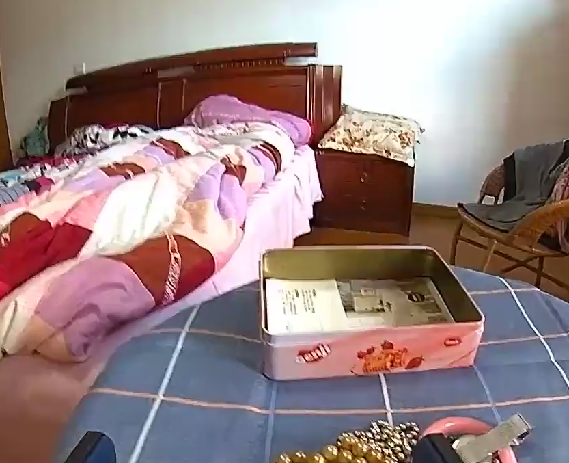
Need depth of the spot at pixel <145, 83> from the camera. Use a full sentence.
The spot at pixel <145, 83> appears at a camera distance of 2.56 m.
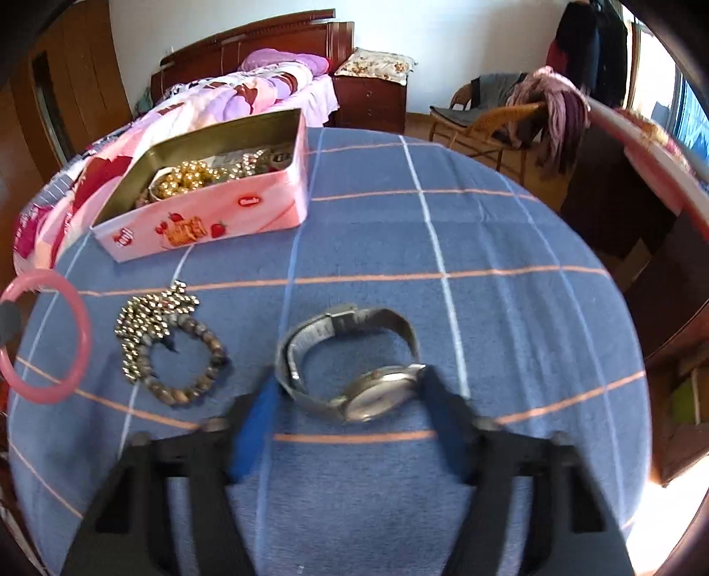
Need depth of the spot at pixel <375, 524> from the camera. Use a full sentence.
The spot at pixel <375, 524> appears at a camera distance of 0.08 m.
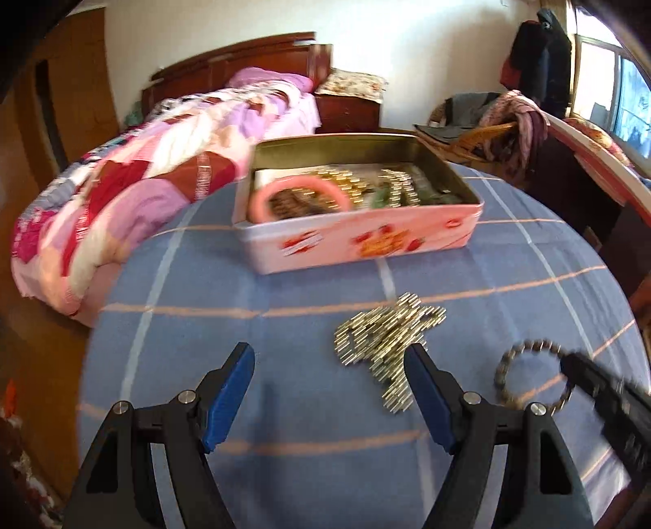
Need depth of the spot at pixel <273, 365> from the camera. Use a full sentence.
The spot at pixel <273, 365> appears at a camera distance of 0.14 m.
